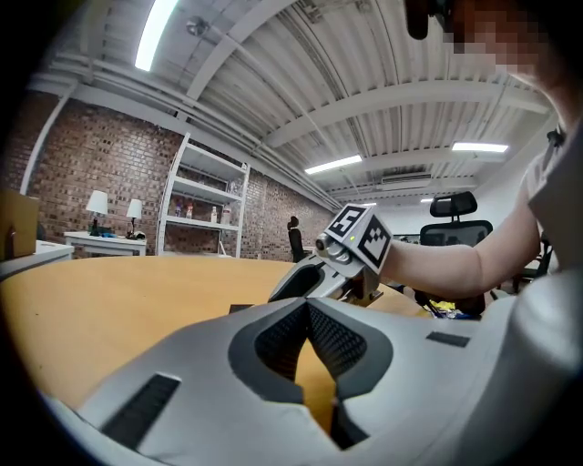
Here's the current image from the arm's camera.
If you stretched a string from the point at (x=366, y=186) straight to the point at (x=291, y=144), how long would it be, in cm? 276.3 cm.
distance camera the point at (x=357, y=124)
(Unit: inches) 79.4 in.
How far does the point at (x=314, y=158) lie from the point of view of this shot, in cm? 320.4 cm.
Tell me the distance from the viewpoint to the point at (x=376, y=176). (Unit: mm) 3800 mm.
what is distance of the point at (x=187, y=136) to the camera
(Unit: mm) 1066 mm.
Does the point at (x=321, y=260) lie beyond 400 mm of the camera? No.
